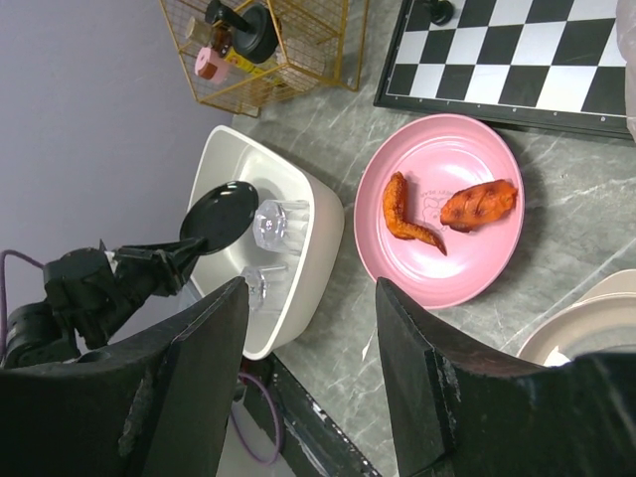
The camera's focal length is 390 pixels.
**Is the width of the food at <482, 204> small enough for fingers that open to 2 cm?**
nope

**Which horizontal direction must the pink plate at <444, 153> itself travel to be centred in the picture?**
left

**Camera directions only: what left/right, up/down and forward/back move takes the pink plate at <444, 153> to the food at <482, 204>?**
1.7 cm right, 5.9 cm down, 5.7 cm back

